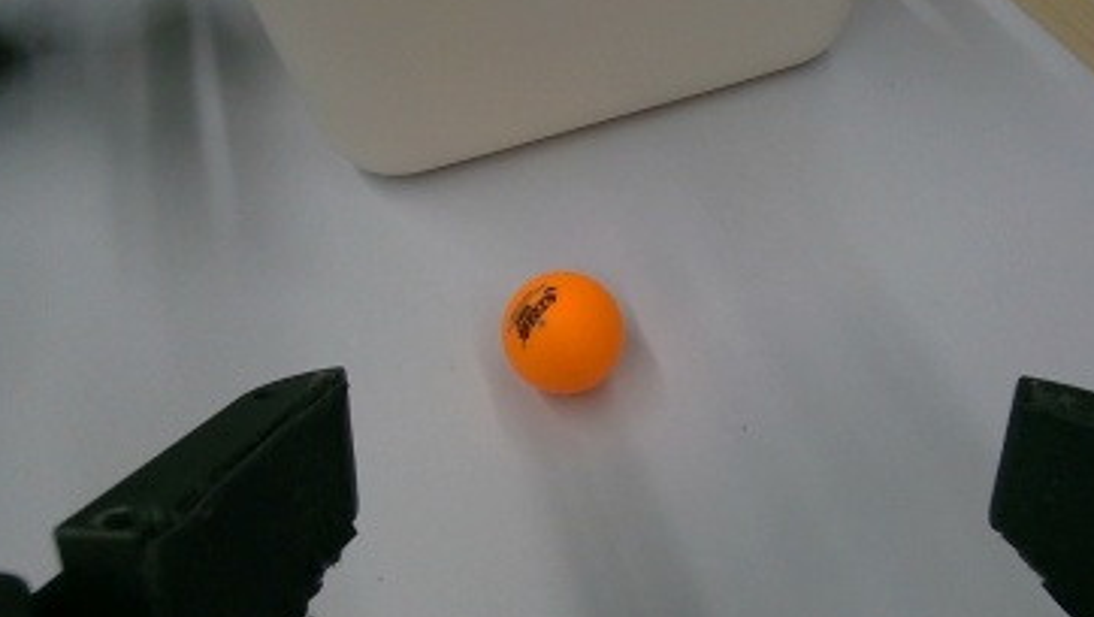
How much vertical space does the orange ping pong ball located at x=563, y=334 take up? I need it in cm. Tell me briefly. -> Its top is 3.8 cm up.
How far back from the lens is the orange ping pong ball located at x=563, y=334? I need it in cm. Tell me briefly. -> Approximately 20.4 cm.
